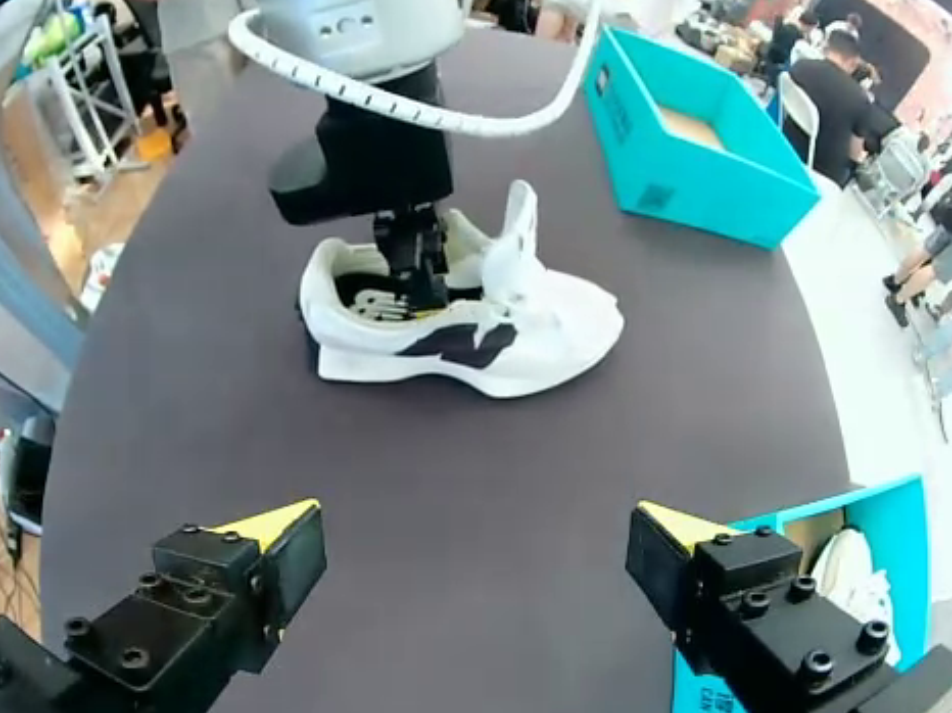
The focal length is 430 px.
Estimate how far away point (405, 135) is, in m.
0.195
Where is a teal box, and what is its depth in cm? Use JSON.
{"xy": [746, 188], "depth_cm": 46.8}
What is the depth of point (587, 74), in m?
0.654
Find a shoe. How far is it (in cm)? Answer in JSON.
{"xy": [515, 336], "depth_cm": 35.1}
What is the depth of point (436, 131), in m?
0.198
